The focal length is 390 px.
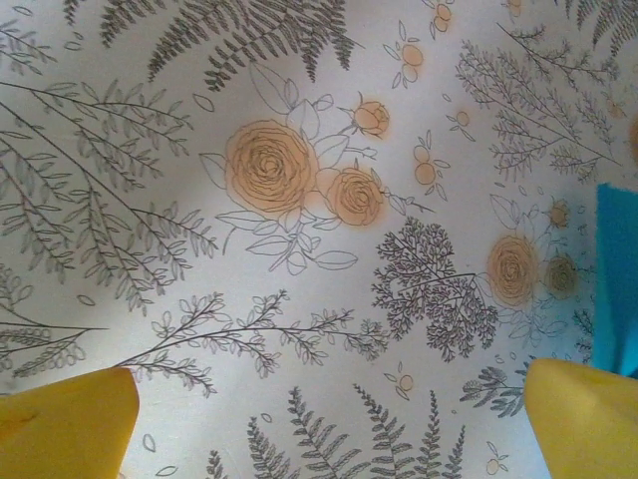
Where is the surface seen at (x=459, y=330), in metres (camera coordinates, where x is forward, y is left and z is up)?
(0.198, -0.070, -0.046)

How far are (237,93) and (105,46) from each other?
0.161 ft

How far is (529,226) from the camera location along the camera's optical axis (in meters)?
0.23

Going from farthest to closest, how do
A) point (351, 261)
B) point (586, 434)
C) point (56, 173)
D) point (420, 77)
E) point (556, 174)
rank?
point (556, 174)
point (420, 77)
point (351, 261)
point (56, 173)
point (586, 434)

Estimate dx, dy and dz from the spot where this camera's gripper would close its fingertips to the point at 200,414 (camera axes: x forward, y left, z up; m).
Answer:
(0.050, 0.047, -0.031)

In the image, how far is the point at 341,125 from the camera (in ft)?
0.58

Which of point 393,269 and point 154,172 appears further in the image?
point 393,269

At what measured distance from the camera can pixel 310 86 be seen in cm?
17.3

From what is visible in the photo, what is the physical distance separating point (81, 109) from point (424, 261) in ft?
0.52

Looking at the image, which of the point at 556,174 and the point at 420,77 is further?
the point at 556,174

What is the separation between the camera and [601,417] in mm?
69

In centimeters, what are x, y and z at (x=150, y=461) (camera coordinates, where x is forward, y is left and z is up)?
(13.6, 6.1, -7.8)

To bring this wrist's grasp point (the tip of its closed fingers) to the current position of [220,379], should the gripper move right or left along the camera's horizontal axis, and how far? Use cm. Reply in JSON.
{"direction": "left", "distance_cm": 4.1}

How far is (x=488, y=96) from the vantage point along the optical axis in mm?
220

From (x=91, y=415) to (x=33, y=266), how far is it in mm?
72

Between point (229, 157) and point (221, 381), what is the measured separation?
88 millimetres

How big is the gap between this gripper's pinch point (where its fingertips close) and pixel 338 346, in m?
0.08

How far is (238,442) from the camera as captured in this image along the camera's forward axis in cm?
14.9

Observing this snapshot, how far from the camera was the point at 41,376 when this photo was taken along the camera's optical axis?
12.5 cm

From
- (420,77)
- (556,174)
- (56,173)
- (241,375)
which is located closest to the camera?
(56,173)

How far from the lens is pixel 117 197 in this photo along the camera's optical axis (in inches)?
5.42

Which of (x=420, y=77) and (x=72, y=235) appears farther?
(x=420, y=77)

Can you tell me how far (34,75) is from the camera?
0.13 metres

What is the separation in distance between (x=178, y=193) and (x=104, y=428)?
0.284 ft

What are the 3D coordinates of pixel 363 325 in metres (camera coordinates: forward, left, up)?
(0.175, -0.018, -0.039)

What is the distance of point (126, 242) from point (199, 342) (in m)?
0.04

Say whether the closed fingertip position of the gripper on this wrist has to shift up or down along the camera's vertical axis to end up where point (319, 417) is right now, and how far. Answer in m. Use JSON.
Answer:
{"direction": "down", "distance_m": 0.041}
